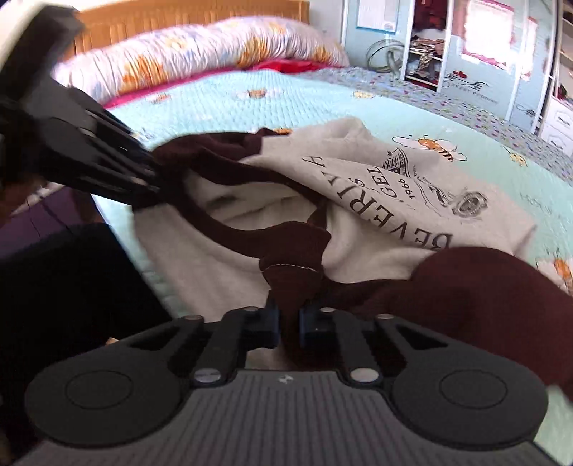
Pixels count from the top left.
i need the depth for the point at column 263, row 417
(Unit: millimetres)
Approx. 46 mm.

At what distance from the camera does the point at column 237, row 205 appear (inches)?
Approx. 8.5 in.

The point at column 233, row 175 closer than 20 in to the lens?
Yep.

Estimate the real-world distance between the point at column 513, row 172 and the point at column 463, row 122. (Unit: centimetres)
Approx. 41.2 cm.

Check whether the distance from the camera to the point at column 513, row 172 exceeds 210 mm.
Yep.

